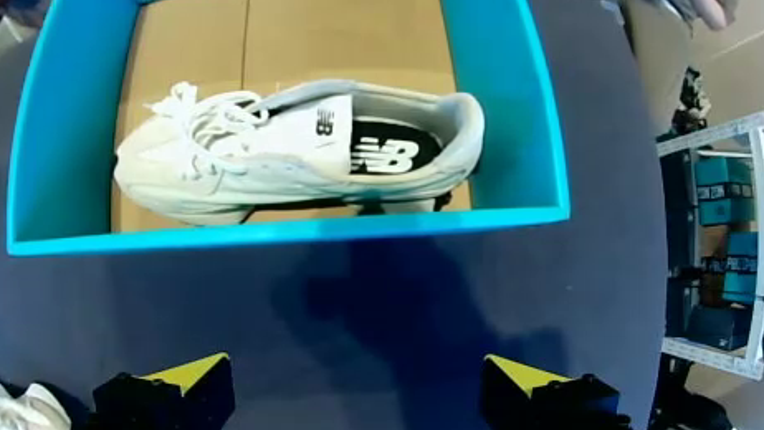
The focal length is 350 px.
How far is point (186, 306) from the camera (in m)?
0.294
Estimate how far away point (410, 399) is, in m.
0.306
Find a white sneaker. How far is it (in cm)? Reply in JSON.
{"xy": [339, 141], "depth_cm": 20.0}
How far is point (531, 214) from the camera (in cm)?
17.6
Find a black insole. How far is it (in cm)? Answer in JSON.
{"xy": [387, 149], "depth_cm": 26.3}
